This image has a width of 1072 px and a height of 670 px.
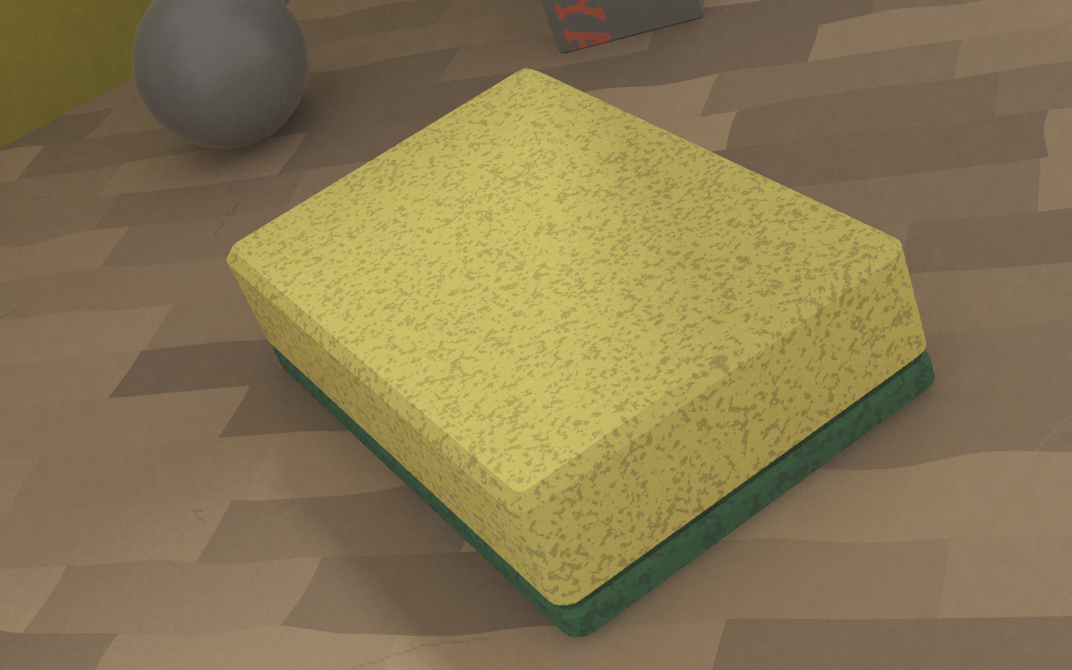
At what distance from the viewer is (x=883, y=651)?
9.53 inches

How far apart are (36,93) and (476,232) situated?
22.5cm

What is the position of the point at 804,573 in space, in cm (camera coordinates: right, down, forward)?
(4.0, 3.5, 25.9)

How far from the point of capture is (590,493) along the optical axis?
0.825 ft

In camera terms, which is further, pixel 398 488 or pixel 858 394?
pixel 398 488

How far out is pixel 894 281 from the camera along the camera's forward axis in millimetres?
268

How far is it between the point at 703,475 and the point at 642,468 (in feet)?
0.039

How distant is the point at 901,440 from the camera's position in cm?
27.4

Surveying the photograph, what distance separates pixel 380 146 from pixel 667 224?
0.139 meters

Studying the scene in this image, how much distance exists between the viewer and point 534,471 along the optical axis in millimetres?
250

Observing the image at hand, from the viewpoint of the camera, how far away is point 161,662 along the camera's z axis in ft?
0.954

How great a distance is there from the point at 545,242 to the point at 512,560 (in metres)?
0.060

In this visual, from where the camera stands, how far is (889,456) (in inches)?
10.73

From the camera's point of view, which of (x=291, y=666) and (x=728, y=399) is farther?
(x=291, y=666)

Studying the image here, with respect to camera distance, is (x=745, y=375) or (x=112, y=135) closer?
(x=745, y=375)

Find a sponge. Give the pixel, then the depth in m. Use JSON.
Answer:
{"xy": [584, 335], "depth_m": 0.273}

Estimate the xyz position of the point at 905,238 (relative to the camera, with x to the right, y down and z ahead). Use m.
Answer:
(0.067, -0.018, 0.316)

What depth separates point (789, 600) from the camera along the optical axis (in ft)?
0.838
